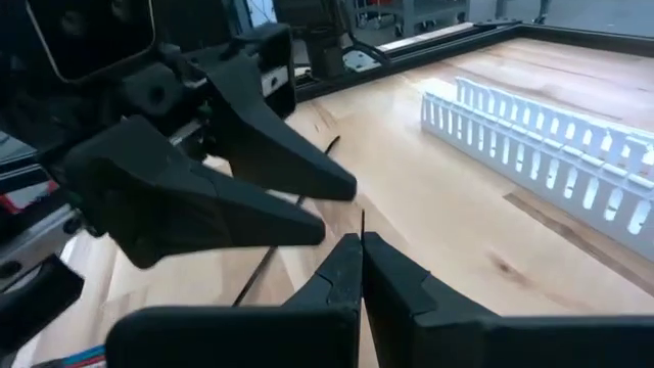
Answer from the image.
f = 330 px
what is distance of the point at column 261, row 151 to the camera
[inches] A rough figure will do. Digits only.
6
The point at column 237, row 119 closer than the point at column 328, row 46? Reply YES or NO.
YES.
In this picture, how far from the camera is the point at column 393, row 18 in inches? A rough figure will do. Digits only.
134
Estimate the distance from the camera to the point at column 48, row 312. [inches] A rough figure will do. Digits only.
5
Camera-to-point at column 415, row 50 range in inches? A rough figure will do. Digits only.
23
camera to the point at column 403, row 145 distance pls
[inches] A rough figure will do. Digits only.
14
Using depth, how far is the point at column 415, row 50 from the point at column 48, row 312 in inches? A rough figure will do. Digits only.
24
